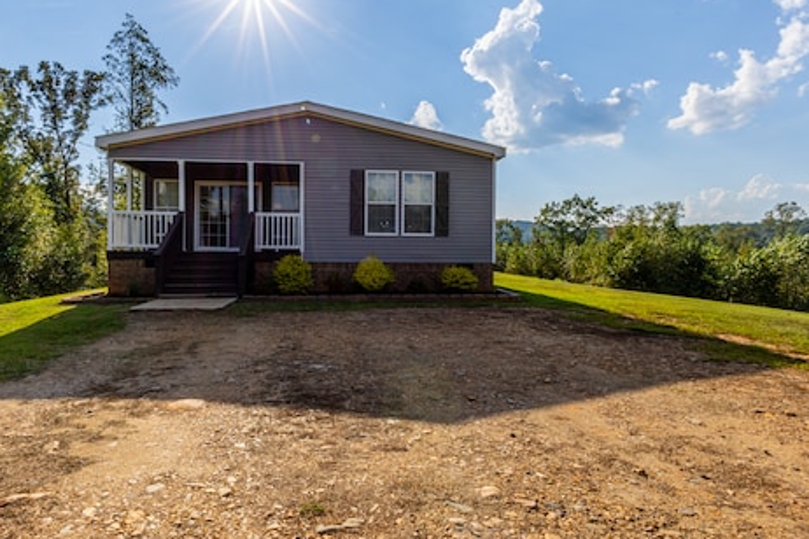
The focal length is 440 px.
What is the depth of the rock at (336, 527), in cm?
213.3
